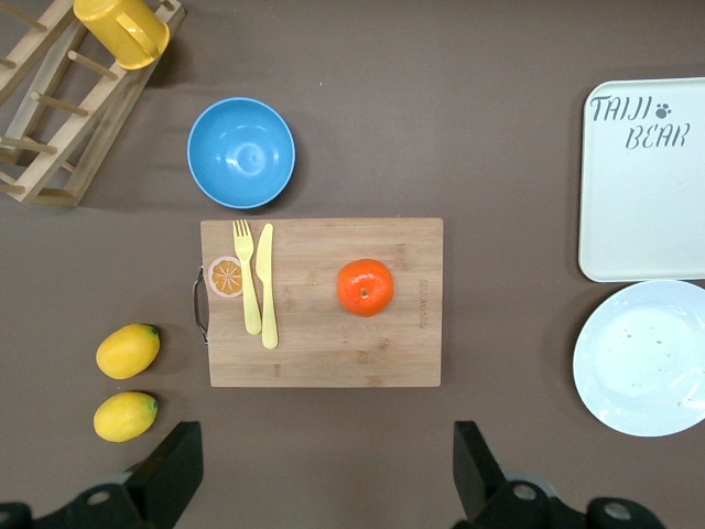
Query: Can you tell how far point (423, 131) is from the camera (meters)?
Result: 0.572
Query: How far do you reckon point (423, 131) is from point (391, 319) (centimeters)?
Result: 25.7
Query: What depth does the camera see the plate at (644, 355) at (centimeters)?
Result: 60.4
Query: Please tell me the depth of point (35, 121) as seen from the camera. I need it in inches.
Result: 22.5
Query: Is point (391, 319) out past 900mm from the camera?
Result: No
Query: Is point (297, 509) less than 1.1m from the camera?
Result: Yes
